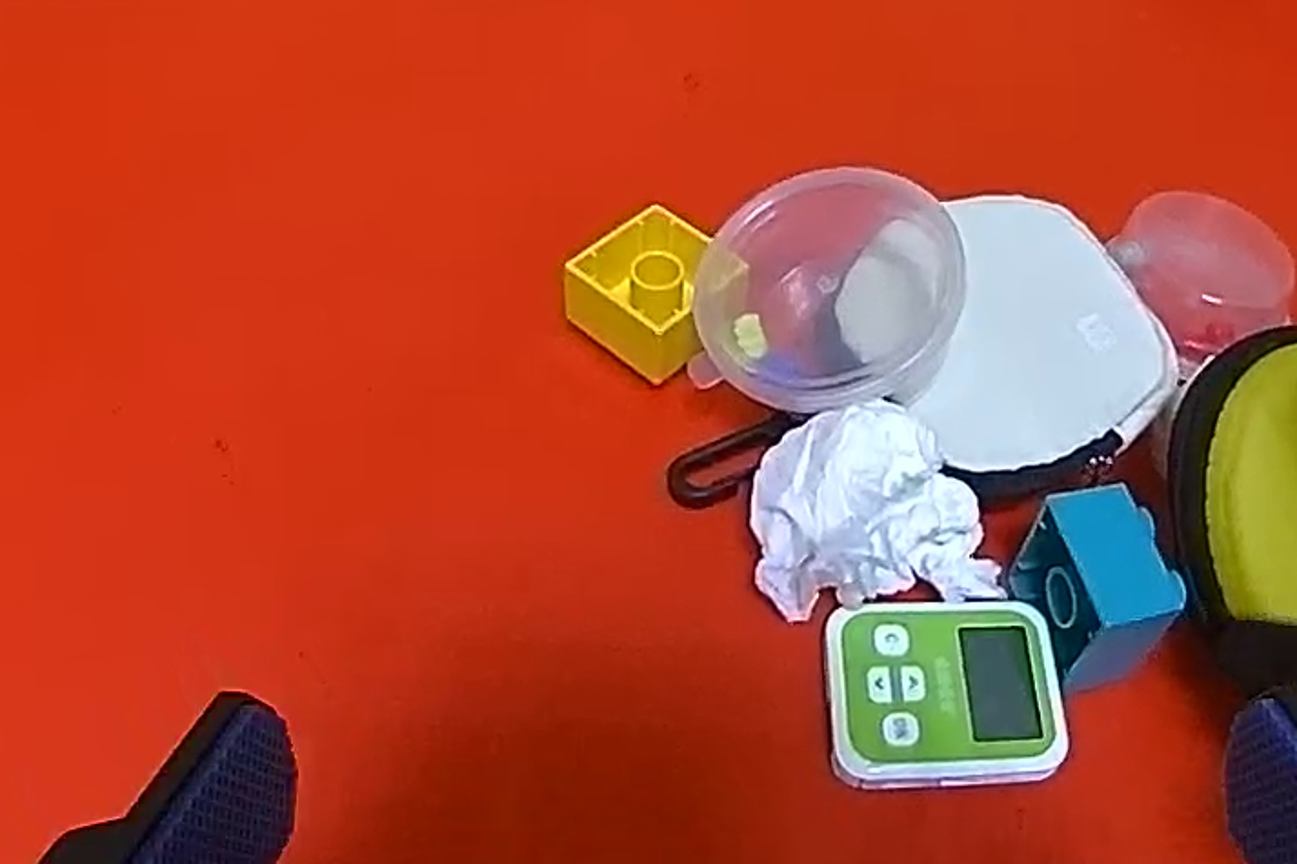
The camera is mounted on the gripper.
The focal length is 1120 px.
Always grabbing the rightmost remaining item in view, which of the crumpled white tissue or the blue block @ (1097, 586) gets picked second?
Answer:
the crumpled white tissue
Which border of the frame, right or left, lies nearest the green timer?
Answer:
right
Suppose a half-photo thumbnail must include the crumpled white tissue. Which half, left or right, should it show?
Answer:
right
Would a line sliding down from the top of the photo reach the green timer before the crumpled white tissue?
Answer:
no
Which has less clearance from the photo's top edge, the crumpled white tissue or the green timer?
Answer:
the crumpled white tissue
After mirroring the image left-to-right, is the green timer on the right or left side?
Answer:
left
